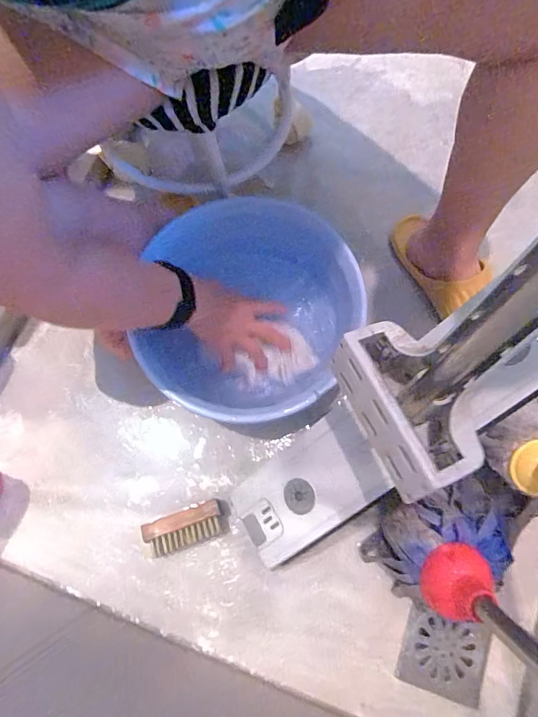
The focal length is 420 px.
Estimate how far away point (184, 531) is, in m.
0.500
